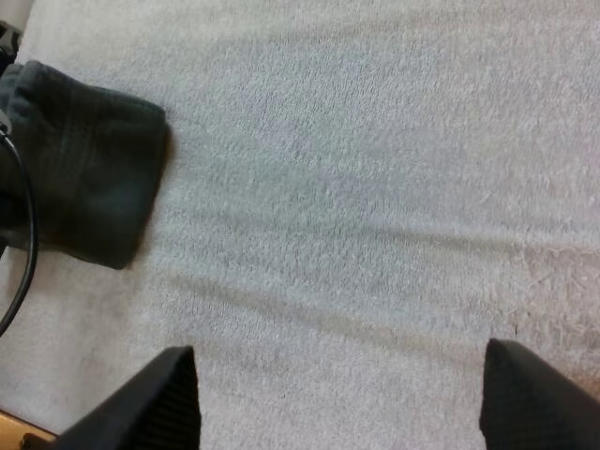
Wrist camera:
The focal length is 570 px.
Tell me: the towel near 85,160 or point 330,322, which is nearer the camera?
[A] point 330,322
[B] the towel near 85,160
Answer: A
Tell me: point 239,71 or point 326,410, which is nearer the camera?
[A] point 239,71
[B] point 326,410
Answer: B
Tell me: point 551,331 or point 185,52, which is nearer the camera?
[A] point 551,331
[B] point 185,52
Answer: A
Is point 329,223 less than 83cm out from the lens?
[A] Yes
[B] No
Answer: A
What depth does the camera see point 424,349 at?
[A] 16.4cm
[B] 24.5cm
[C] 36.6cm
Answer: C
